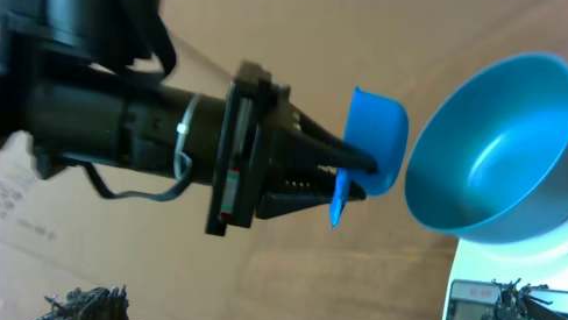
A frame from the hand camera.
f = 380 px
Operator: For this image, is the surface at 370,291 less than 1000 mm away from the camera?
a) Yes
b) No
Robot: a) Yes
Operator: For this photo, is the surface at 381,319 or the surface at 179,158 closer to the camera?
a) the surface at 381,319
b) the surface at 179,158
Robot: b) the surface at 179,158
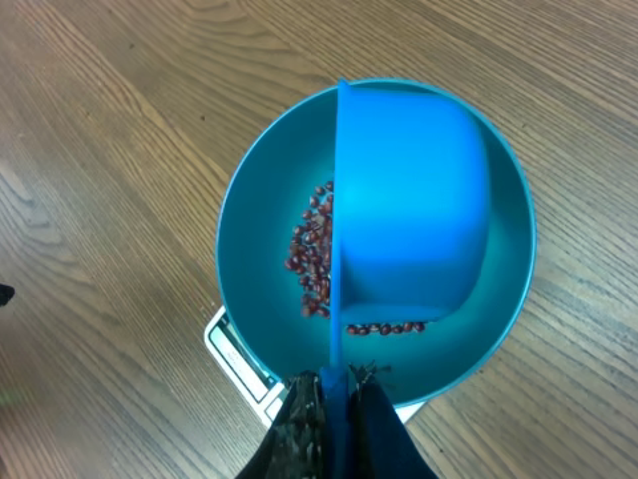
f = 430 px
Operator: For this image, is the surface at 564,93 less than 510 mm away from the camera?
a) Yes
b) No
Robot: a) Yes
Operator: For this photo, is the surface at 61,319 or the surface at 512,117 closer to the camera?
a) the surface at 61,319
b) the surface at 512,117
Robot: b) the surface at 512,117
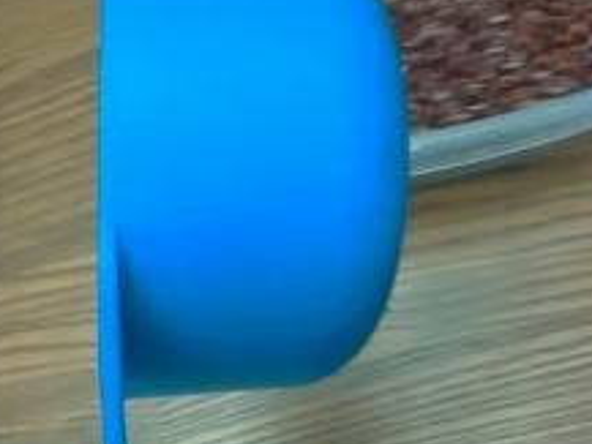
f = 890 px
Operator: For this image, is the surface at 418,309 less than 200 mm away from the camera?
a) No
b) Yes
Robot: a) No
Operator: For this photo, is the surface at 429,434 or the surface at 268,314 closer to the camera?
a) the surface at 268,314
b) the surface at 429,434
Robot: a) the surface at 268,314
